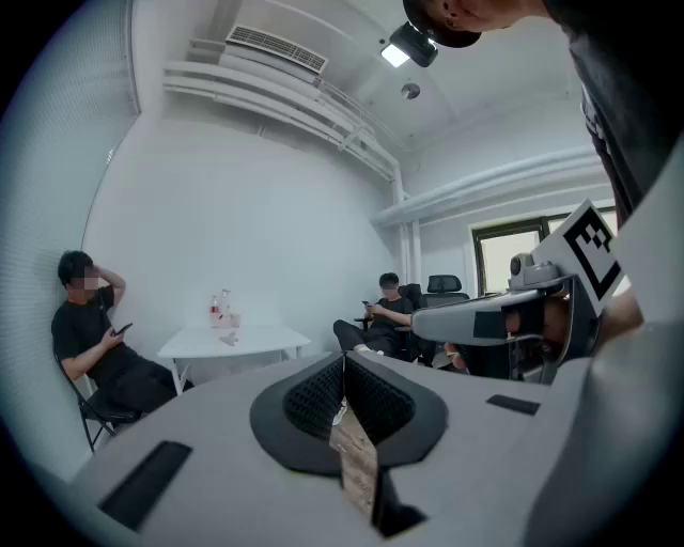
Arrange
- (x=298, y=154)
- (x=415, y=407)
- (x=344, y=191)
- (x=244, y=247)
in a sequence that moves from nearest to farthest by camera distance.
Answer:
(x=415, y=407) → (x=244, y=247) → (x=298, y=154) → (x=344, y=191)

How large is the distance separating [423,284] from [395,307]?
0.777 m

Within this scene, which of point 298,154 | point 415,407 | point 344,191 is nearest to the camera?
point 415,407

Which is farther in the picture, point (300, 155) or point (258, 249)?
point (300, 155)

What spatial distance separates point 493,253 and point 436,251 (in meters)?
0.844

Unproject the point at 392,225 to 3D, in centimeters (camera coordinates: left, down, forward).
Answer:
(-81.2, -77.6, 251.8)

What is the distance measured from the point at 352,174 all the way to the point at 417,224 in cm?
123.0

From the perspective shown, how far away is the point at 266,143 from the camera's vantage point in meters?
1.417

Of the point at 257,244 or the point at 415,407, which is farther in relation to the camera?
the point at 257,244

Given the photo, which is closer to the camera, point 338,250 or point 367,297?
point 338,250

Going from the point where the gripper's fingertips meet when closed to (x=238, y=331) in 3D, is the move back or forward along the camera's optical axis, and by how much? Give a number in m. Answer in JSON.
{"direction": "forward", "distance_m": 0.926}

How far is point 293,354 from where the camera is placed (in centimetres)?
122.1

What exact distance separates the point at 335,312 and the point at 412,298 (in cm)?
90.4

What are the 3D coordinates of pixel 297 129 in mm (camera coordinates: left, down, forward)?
(593, -1886, 1665)

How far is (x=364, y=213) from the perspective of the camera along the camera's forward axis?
2.319 m

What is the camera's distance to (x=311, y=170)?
5.804 feet

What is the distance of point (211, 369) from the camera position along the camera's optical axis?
0.964m

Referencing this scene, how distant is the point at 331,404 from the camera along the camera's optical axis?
82 millimetres

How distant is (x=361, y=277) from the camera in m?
2.155

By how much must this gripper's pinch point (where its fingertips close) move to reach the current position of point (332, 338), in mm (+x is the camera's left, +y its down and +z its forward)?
(124, 696, 1677)

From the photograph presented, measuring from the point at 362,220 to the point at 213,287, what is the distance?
1981mm

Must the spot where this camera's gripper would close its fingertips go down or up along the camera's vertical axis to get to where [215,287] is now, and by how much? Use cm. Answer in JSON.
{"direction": "down", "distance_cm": 6.4}

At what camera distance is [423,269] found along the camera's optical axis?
222.2 cm

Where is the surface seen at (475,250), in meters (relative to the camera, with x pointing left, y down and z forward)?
(-1.816, -0.315, 1.853)

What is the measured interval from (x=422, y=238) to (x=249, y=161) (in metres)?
2.430

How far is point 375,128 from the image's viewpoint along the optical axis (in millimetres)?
1829

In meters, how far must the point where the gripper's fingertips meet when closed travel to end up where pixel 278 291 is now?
1.474
